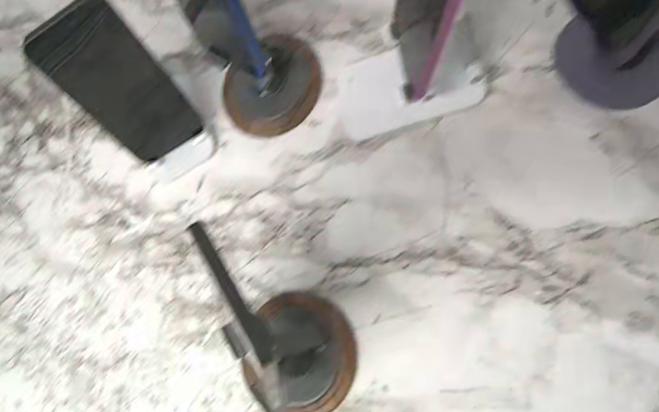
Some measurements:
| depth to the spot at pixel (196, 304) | 422 millimeters |
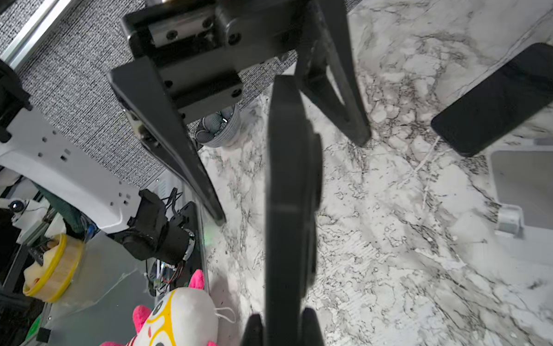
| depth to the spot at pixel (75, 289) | 789 millimeters |
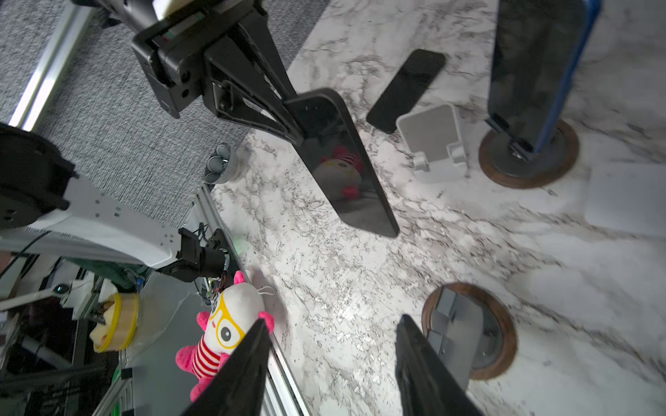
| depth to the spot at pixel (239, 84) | 159 millimeters |
